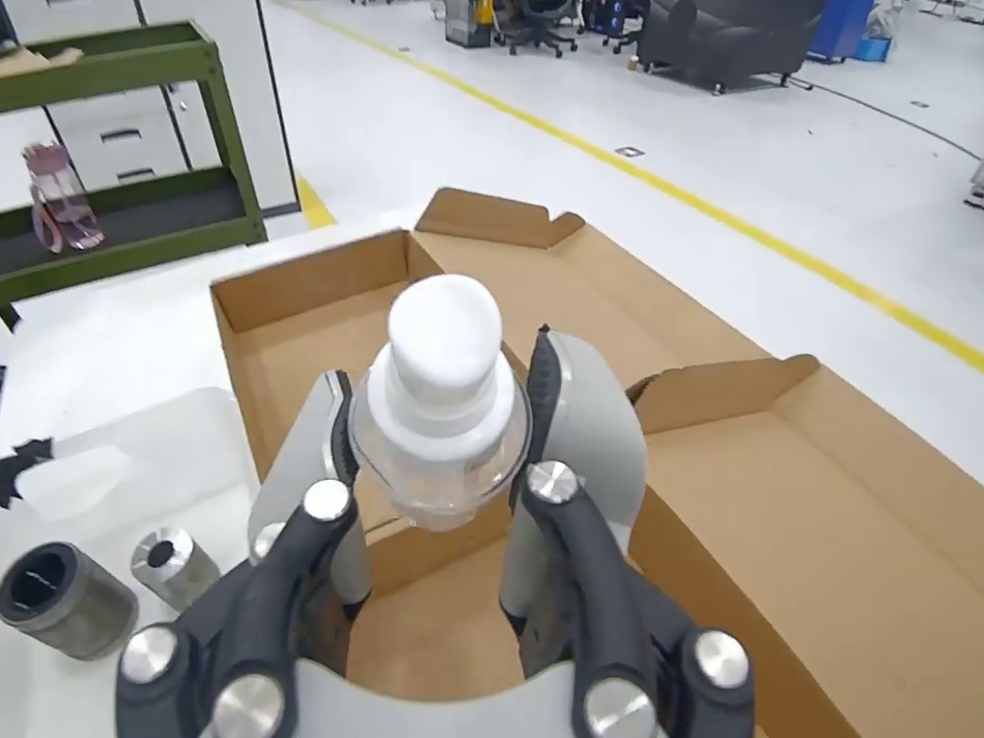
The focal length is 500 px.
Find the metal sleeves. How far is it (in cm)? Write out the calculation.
Pixel: (64, 599)
Endpoints: (45, 644), (92, 560)
Span in the image = sqrt((92 - 45)**2 + (644 - 560)**2) = 96 px
Real span ~ 5.3 cm
Depth = focal length * real span / span in the image = 500 * 5.3 / 96 = 27.6 cm
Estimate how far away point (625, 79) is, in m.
3.508
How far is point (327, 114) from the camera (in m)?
2.890
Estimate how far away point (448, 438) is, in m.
0.095
